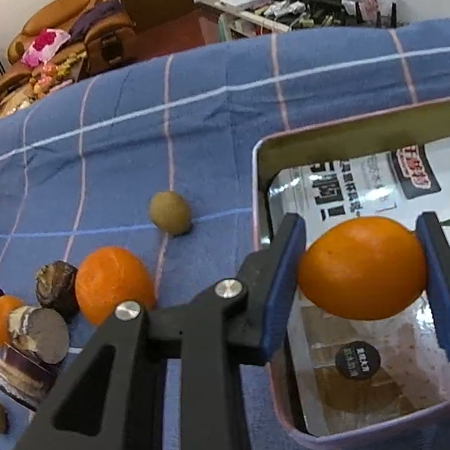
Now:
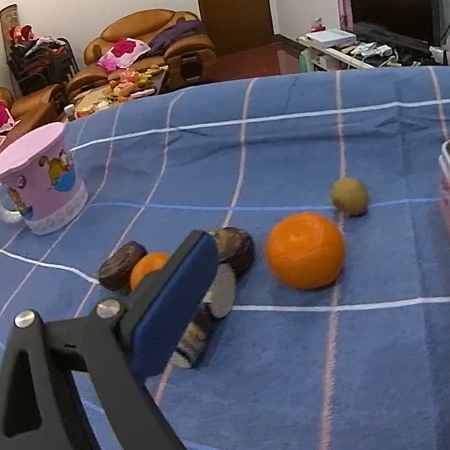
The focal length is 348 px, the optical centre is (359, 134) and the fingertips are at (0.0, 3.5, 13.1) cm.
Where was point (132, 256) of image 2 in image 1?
out of view
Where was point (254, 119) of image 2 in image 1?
[89, 126]
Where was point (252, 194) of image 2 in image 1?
[91, 213]
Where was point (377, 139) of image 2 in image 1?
[207, 135]
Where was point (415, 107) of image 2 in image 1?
[248, 90]
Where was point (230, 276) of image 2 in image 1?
[57, 319]
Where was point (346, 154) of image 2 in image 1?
[175, 157]
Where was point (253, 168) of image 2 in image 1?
[93, 182]
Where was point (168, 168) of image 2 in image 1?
[29, 190]
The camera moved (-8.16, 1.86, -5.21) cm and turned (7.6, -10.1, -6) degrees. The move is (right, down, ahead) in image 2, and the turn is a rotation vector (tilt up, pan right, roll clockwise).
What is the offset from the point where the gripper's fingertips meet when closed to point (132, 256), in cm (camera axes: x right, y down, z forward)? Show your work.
Match in image 1: out of view, so can't triangulate
Depth: about 18.1 cm
Right of the camera: about -14.8 cm
Down from the camera: about 7.9 cm
Offset = (right, down, depth) - fingertips = (-14.8, 7.9, 18.1) - (0.0, 3.5, 13.1) = (-14.8, 4.4, 5.0) cm
Between the fingers? no
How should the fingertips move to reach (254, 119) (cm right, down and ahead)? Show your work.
Match in image 1: (89, 126)
Lens distortion: too large to triangulate
Depth: about 31.1 cm
Right of the camera: about -9.7 cm
Down from the camera: about -1.4 cm
Offset = (right, down, depth) - fingertips = (-9.7, -1.4, 31.1) - (0.0, 3.5, 13.1) = (-9.7, -4.9, 18.0) cm
Between the fingers? no
